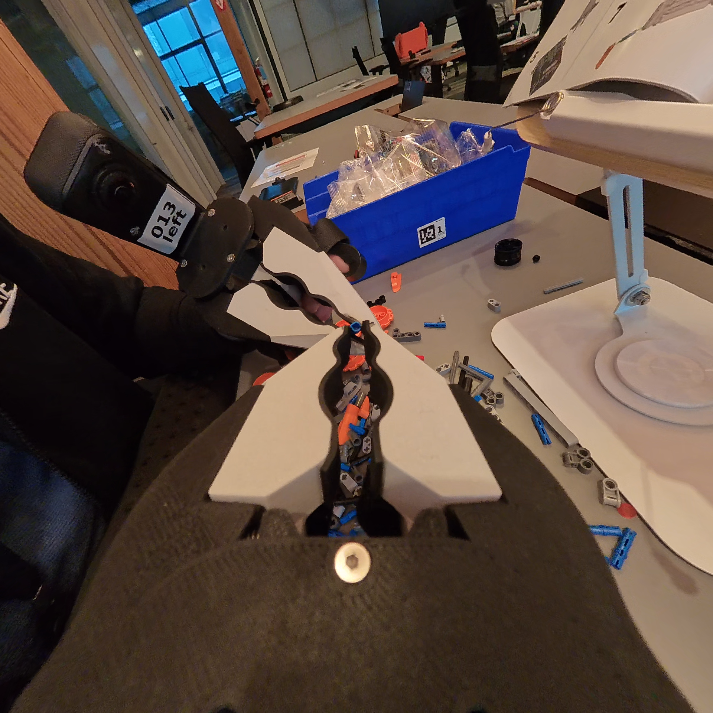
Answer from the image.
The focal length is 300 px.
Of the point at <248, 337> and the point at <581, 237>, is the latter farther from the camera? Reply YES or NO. YES.
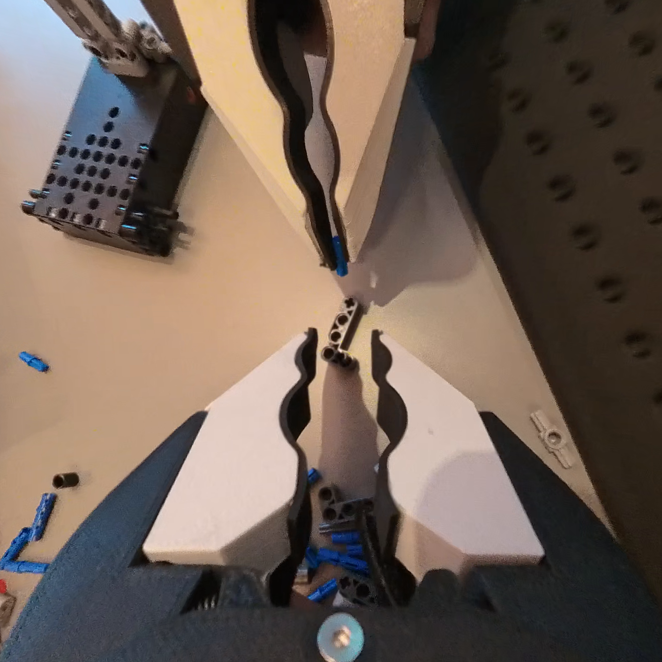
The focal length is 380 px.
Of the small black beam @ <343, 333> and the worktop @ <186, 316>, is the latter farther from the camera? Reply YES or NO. YES.
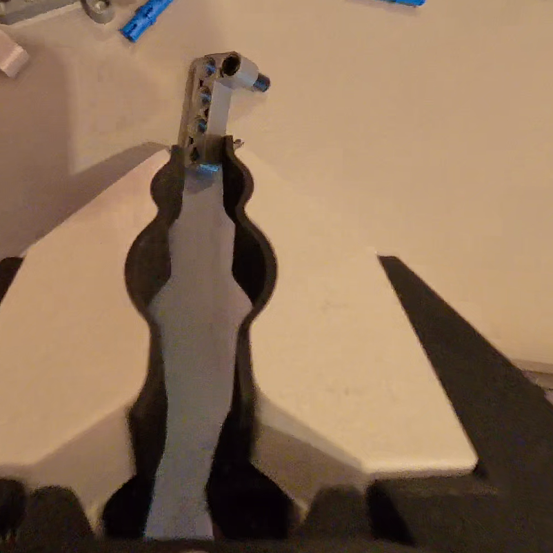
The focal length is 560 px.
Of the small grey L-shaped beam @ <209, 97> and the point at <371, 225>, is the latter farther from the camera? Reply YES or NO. YES.
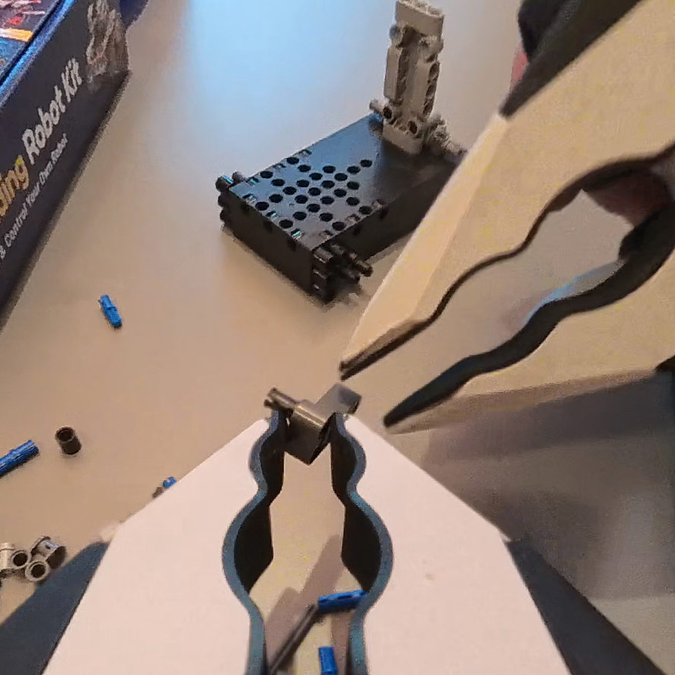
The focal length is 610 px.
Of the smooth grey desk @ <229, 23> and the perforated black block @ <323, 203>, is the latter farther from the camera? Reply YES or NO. NO.
